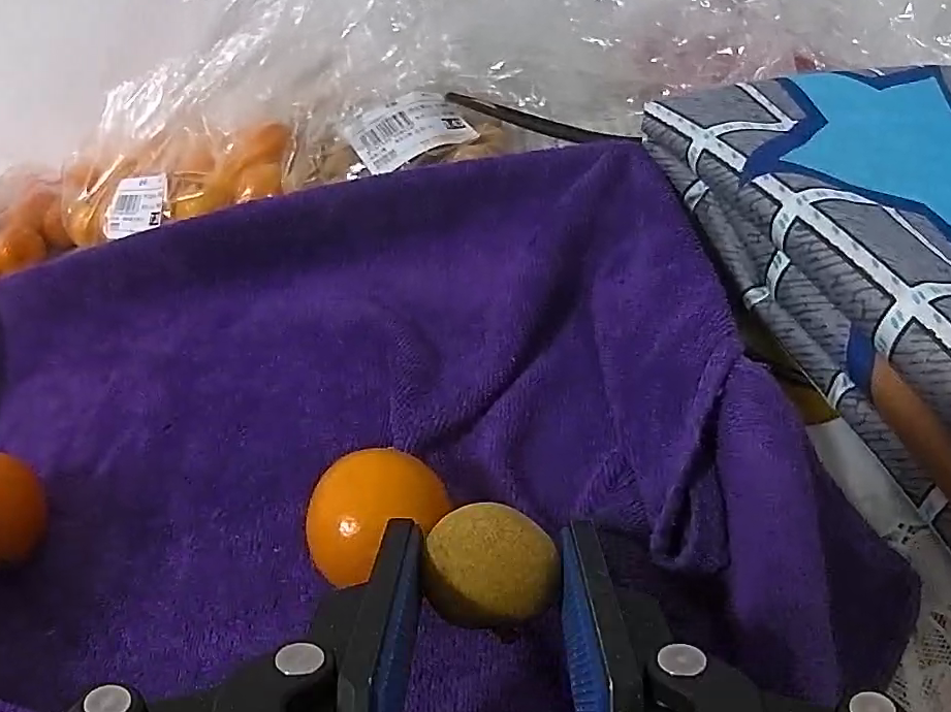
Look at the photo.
1. The dull yellow-green fruit at column 492, row 565 — how wide is it in reality?
2.4 cm
